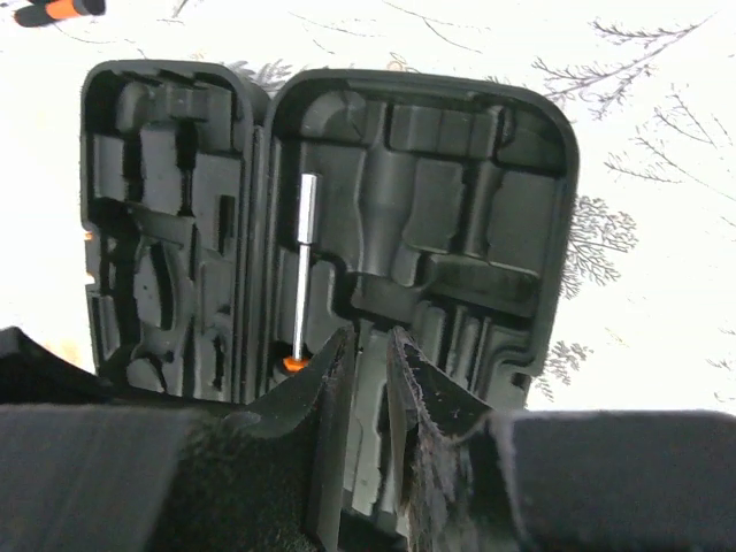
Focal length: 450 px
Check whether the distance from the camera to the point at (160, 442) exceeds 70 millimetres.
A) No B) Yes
A) No
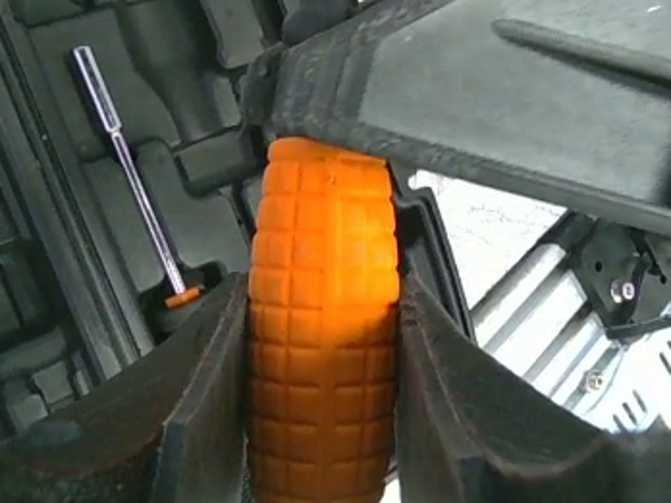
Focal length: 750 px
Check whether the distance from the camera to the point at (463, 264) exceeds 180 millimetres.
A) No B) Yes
B) Yes
